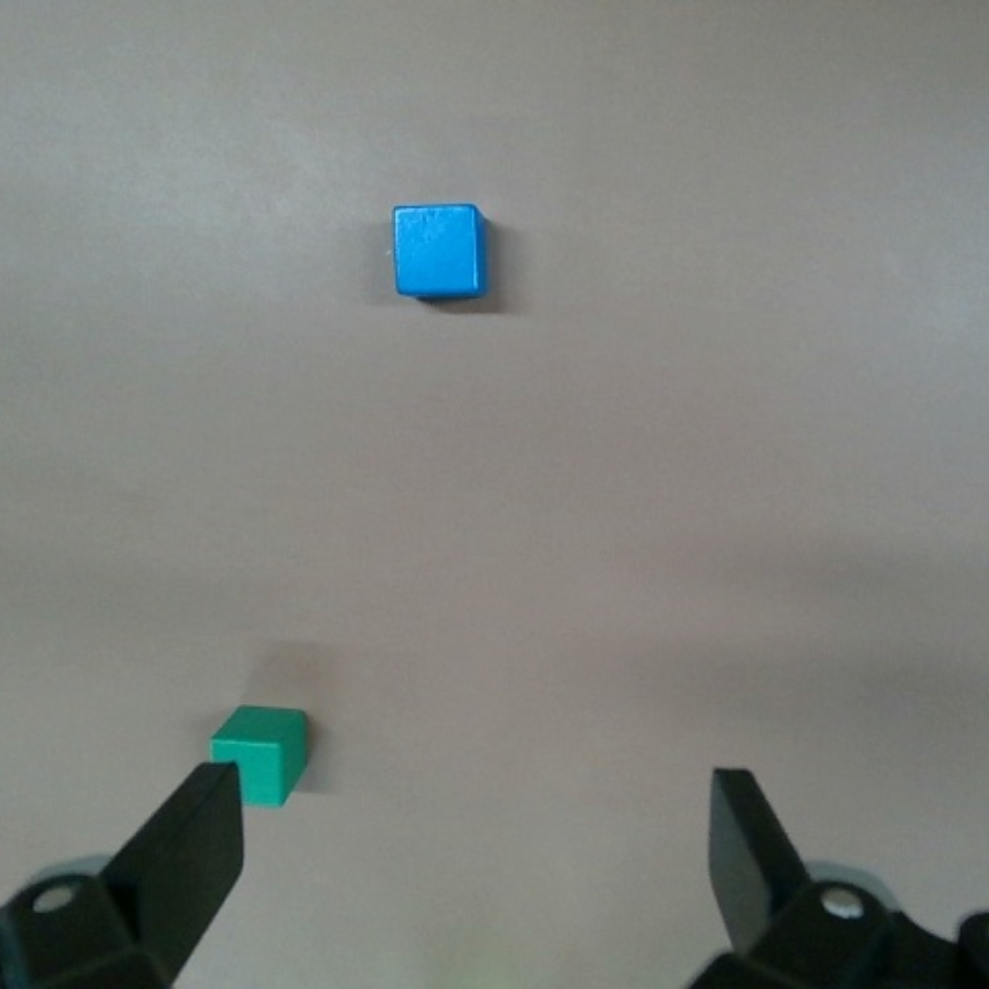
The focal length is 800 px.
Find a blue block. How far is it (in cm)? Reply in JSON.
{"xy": [437, 237], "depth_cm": 46.1}
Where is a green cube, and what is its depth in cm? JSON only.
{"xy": [264, 740], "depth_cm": 54.5}
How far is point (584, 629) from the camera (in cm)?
56.0
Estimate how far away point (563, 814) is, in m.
0.59
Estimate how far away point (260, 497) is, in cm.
54.9
